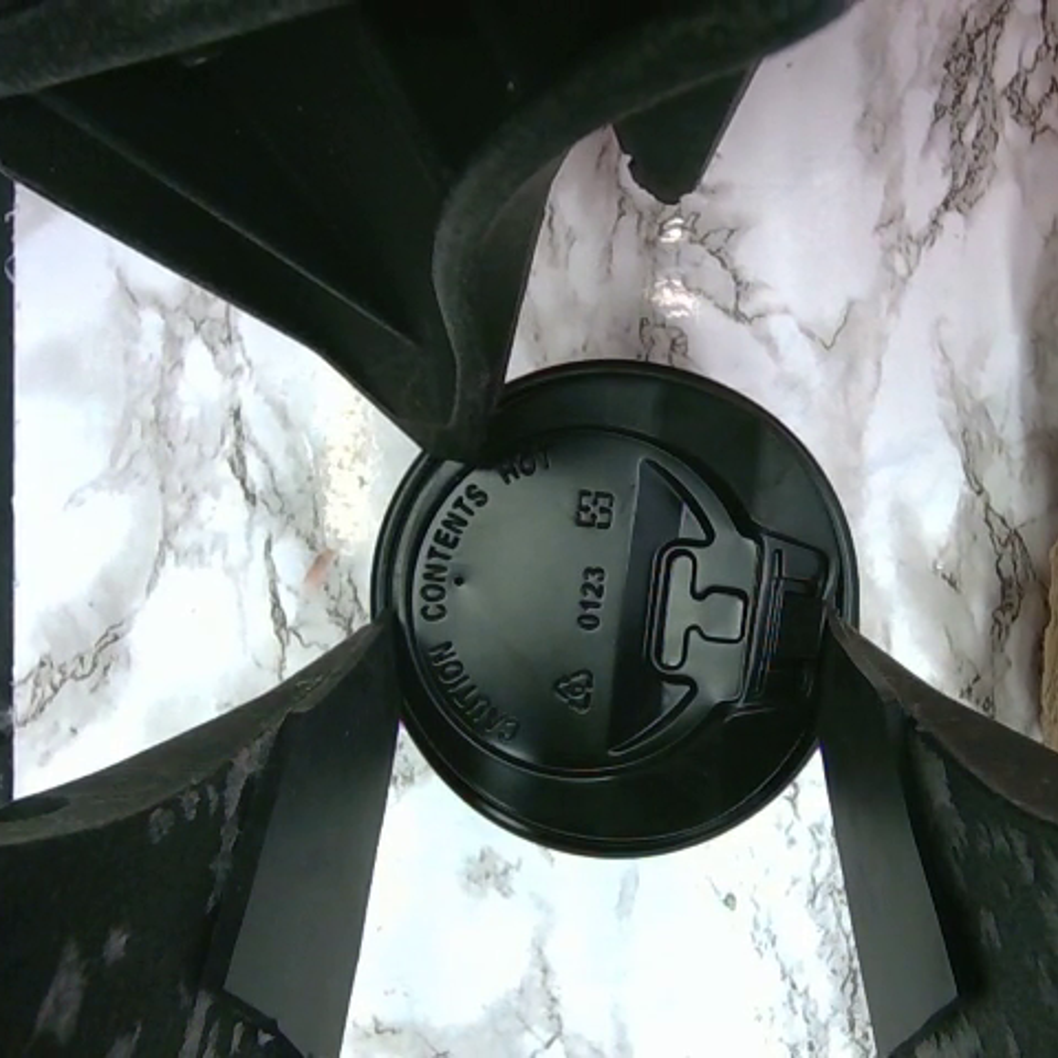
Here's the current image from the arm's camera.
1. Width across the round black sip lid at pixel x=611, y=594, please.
7.8 cm
